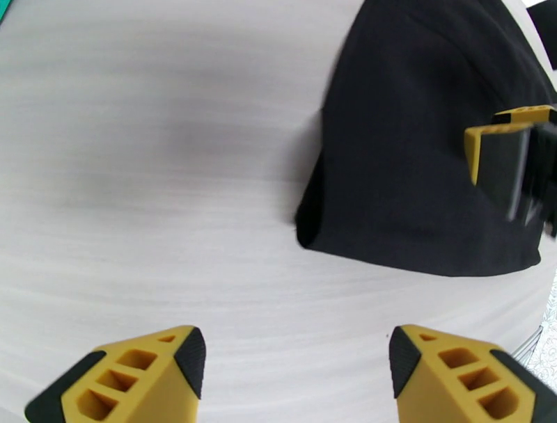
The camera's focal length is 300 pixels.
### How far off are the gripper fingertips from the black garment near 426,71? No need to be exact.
233 millimeters

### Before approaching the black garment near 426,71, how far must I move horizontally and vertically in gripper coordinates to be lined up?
117 millimeters right and 91 millimeters up

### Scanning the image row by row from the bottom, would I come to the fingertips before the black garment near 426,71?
yes

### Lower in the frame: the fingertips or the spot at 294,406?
the spot at 294,406

